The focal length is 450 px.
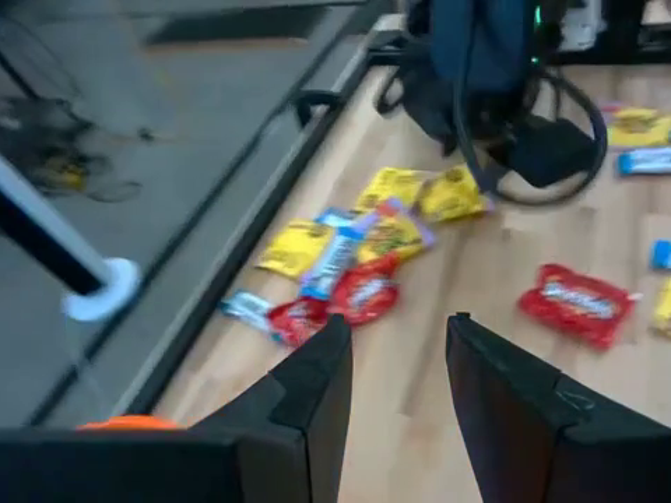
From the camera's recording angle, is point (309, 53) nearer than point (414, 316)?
No

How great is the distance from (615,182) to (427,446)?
34.7cm

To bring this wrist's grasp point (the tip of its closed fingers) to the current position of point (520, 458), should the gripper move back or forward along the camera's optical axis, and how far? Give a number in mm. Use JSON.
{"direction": "back", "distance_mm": 42}

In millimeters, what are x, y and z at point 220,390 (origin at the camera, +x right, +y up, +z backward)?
(-110, -134, -440)

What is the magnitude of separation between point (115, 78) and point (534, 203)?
3.409 metres

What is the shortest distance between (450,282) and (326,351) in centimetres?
38.3

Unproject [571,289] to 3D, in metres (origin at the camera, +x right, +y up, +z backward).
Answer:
(0.211, -0.034, -0.394)

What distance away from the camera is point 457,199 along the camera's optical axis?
19.65 inches

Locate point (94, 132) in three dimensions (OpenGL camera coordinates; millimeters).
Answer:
(-1436, 714, -2771)

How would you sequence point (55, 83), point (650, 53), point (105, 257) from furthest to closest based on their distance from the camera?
point (55, 83) > point (105, 257) > point (650, 53)

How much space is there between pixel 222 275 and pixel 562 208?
1.243ft

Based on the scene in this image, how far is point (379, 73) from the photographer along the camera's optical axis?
29.03 inches

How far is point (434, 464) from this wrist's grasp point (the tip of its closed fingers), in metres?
0.287

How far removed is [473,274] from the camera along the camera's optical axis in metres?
0.448

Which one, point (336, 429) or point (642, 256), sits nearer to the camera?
point (336, 429)

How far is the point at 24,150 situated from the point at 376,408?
3.092 meters

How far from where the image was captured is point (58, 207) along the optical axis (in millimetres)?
2346

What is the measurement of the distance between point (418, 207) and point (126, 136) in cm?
255.7

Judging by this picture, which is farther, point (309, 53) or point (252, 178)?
point (309, 53)

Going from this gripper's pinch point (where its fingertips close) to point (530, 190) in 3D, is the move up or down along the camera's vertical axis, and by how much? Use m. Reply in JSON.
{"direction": "up", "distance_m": 0.088}

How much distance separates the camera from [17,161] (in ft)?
8.872

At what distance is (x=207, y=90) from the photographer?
9.019 ft

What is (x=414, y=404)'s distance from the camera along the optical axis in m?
0.381

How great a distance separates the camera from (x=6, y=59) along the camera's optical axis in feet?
9.274

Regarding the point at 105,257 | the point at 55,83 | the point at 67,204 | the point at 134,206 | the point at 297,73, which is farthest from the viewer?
the point at 55,83

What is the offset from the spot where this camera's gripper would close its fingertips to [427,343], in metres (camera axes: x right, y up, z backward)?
(0.069, -0.065, -0.306)

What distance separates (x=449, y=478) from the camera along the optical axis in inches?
13.31
